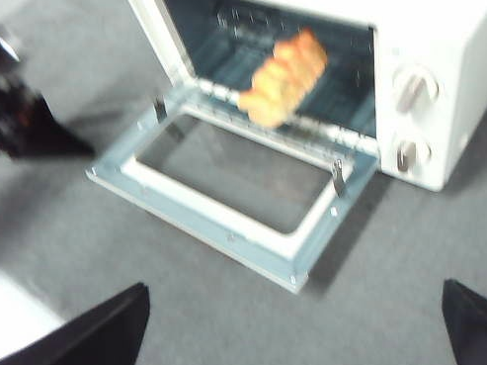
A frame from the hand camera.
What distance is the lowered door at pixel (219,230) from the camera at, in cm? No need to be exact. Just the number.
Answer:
45
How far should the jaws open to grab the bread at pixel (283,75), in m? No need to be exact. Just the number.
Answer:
0.05
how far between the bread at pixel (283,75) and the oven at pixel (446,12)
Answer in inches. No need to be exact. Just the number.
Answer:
6
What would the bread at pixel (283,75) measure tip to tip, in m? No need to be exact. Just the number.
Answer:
0.11
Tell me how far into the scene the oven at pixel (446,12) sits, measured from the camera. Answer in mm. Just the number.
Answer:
315
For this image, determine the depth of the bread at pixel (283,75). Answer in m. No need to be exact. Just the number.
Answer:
0.43
